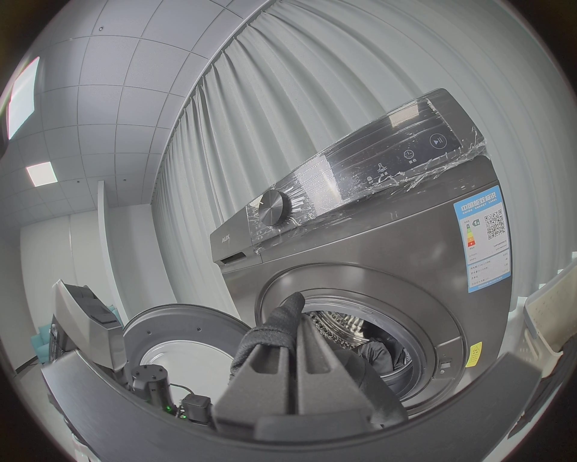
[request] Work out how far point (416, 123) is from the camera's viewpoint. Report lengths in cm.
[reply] Approximately 12 centimeters.
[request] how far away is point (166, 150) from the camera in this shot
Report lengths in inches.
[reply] Approximately 84 inches.
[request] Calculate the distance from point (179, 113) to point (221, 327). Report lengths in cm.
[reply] Approximately 269 centimeters.
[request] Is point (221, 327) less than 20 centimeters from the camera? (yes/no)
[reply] No.
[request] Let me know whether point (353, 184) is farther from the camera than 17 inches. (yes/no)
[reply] No.
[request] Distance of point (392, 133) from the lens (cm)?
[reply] Approximately 14 centimeters.
